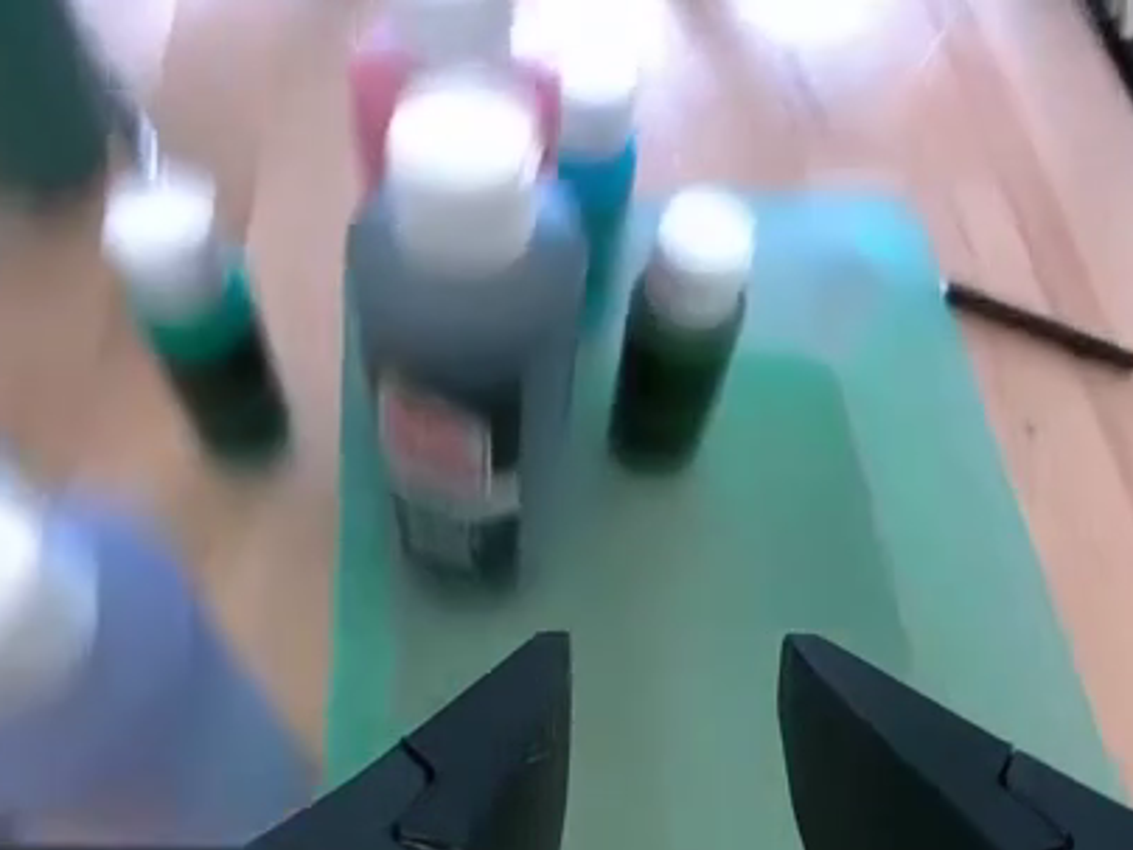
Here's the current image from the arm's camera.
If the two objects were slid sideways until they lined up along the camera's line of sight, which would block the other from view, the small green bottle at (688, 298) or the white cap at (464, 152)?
The white cap.
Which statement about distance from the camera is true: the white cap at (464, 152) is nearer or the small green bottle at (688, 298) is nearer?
The white cap is nearer.
